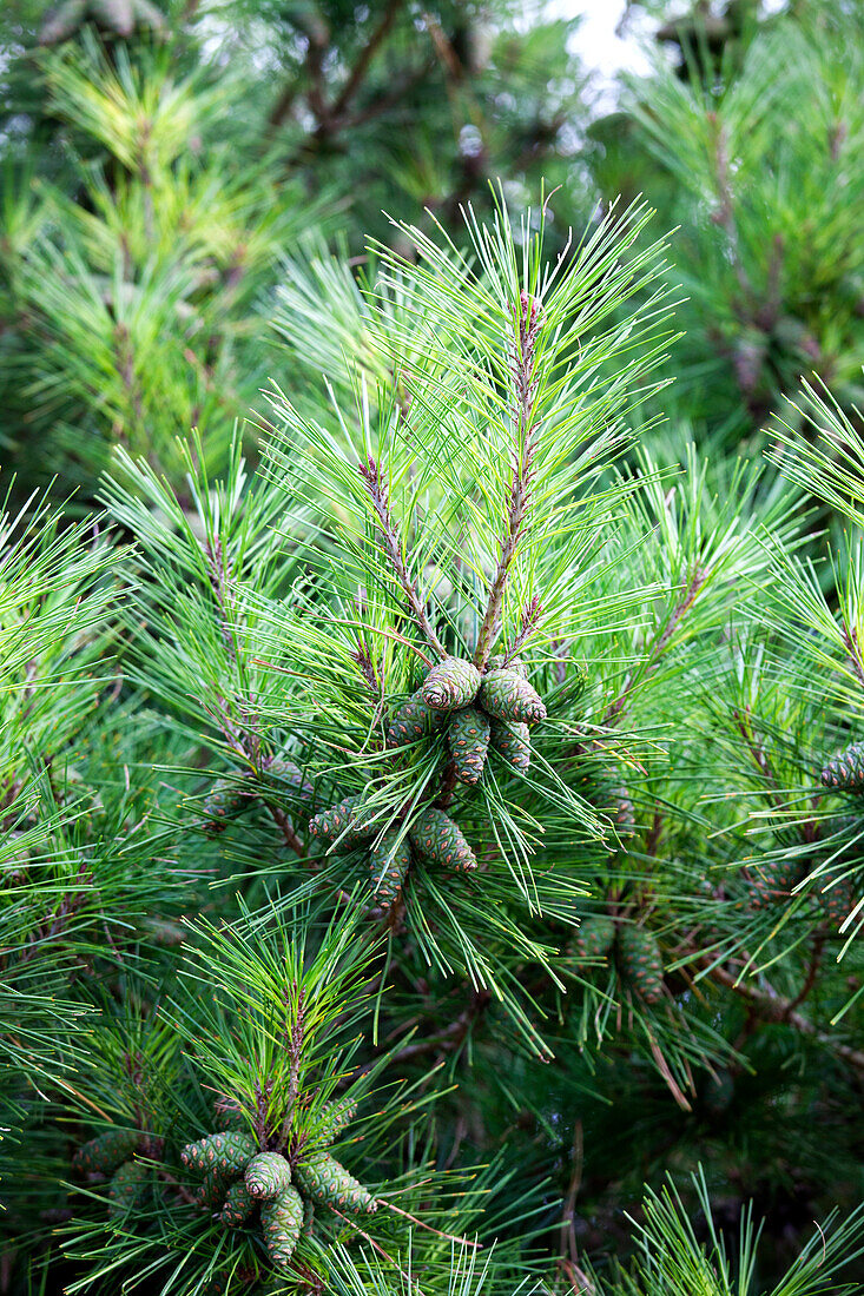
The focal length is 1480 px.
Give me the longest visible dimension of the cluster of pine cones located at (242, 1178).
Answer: 14.7 cm
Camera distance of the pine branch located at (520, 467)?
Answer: 69.1 cm
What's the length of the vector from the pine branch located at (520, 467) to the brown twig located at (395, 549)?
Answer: 7.2 cm
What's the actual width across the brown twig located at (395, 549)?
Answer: 0.7 cm
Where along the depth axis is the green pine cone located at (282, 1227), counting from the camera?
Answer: 68.4 cm
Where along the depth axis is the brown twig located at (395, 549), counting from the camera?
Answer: 70.5 cm
